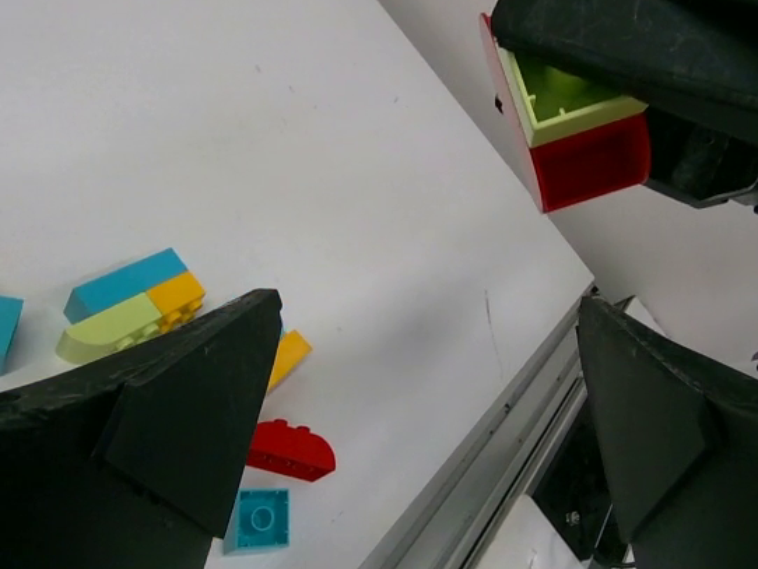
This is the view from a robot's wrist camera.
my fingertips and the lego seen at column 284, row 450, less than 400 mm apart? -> Yep
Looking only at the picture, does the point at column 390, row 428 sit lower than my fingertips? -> Yep
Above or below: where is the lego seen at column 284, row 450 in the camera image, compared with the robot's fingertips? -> Below
